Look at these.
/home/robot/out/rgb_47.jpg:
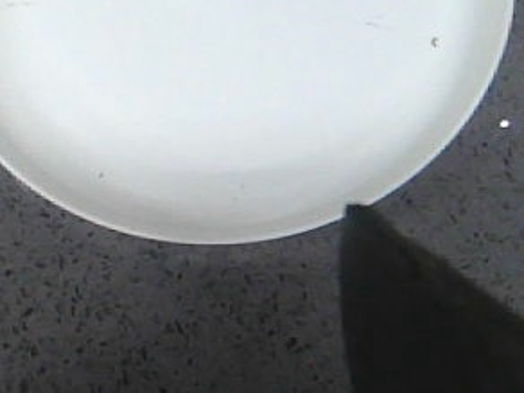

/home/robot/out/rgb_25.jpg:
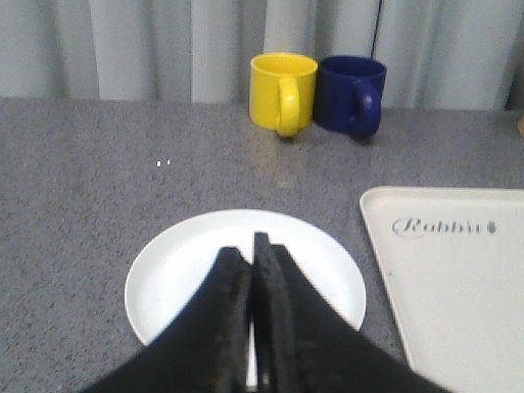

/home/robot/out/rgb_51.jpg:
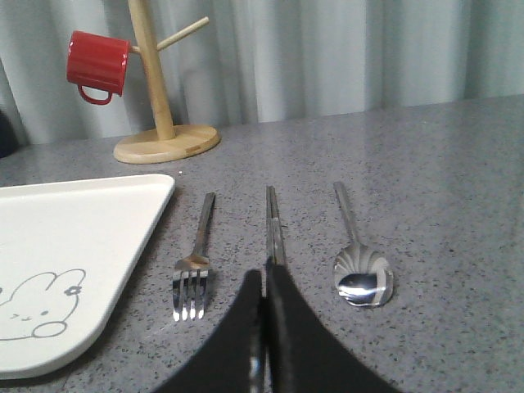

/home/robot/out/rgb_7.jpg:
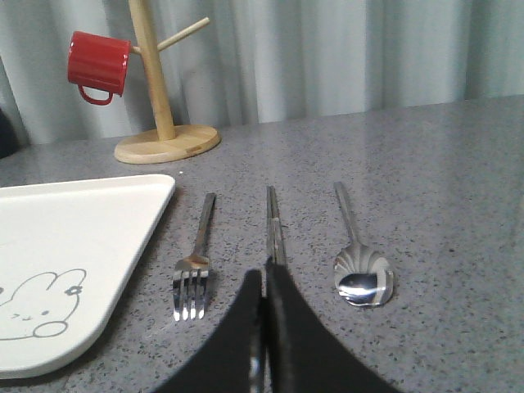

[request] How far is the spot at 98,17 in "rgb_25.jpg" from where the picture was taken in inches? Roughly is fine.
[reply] approximately 26 inches
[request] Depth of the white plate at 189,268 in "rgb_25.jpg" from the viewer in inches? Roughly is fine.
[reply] approximately 17 inches
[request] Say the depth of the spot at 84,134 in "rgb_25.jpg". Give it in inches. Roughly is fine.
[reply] approximately 25 inches
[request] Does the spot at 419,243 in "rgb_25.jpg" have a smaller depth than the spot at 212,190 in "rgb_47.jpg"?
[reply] nope
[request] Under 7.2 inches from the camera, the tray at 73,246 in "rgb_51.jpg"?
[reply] nope
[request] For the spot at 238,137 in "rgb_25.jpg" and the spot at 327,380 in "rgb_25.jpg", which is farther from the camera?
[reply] the spot at 238,137 in "rgb_25.jpg"
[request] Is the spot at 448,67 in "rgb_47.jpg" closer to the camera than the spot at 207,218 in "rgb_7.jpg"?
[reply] yep
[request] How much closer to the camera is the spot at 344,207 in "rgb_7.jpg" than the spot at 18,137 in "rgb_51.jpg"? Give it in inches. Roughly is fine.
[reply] 12 inches
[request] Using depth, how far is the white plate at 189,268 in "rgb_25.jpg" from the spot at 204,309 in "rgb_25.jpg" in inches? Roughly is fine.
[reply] approximately 14 inches
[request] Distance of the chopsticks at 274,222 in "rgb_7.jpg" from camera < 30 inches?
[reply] yep
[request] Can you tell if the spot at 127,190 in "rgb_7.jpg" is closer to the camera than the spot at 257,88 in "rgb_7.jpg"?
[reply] yep
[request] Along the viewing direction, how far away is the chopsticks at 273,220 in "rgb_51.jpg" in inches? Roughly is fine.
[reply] approximately 14 inches
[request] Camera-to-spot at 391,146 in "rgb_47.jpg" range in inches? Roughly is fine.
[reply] approximately 11 inches
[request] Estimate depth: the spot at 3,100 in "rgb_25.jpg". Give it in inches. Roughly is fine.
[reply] approximately 29 inches
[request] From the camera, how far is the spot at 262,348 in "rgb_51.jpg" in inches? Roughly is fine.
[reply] approximately 3 inches
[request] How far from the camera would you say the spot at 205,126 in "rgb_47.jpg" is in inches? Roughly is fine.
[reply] approximately 11 inches
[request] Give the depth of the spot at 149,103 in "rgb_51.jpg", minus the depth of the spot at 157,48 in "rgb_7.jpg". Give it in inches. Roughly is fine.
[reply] 5 inches
